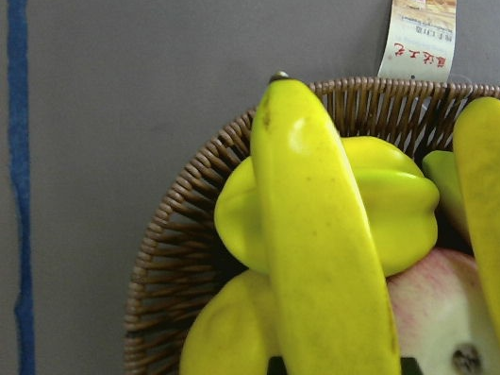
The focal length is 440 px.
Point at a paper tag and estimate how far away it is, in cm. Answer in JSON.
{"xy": [420, 44], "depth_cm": 26.1}
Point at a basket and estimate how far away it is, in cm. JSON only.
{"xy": [183, 265], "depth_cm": 20.3}
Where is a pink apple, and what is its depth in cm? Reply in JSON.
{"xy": [445, 330], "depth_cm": 17.3}
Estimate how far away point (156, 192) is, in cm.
23.3
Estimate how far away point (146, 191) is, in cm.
23.2
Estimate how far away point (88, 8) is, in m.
0.238
